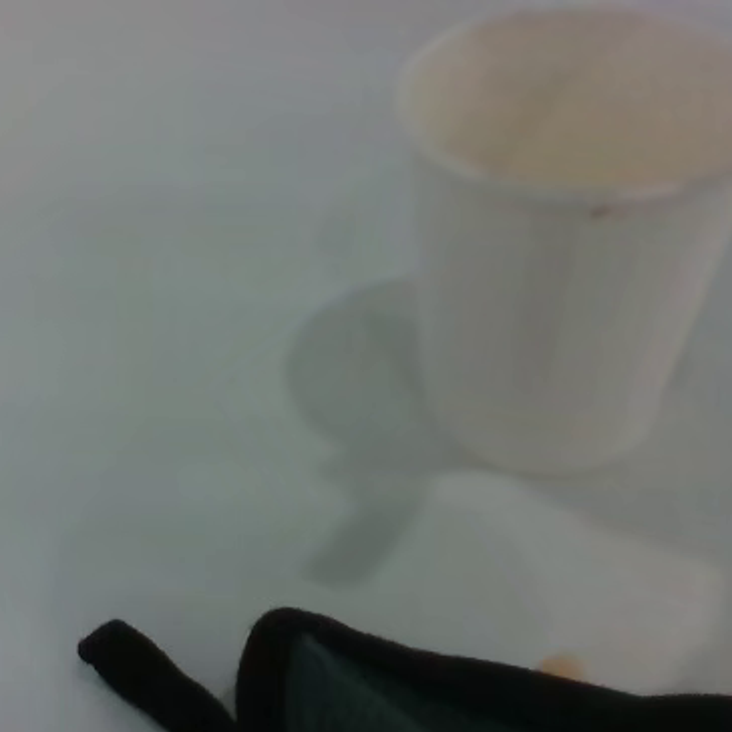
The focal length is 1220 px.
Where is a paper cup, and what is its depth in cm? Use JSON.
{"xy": [586, 230], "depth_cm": 22.0}
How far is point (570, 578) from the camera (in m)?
0.264
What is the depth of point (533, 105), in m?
0.266
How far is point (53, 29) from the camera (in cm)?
44.9
